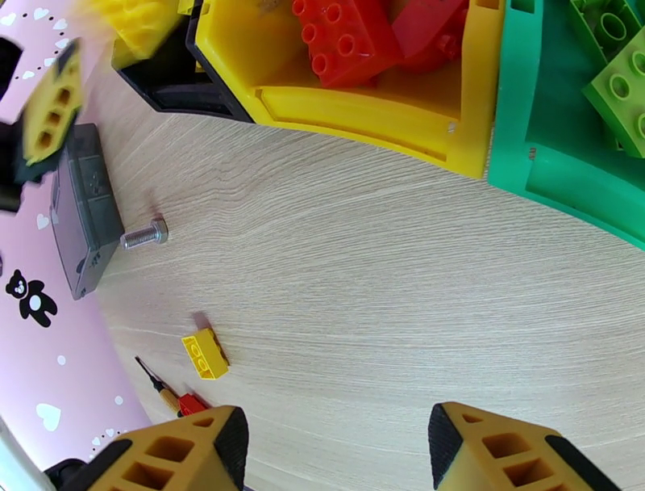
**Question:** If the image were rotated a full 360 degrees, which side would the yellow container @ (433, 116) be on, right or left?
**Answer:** Right.

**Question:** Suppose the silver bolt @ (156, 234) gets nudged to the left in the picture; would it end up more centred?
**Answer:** No.

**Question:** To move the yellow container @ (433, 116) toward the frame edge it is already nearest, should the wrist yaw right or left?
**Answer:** Left.

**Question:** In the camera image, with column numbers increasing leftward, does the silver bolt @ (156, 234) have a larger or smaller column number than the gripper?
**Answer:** Larger.

